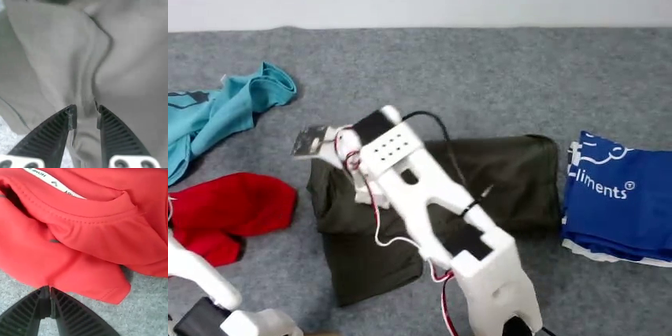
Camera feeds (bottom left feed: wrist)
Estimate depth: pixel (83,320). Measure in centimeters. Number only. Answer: 9.8
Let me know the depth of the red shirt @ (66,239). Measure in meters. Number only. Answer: 0.151
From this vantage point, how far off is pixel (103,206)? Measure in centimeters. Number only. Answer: 15.4
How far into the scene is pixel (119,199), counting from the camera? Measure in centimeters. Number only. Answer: 15.8
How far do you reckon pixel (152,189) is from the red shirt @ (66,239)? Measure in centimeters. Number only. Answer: 7.7
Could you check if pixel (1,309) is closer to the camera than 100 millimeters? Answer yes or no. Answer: no
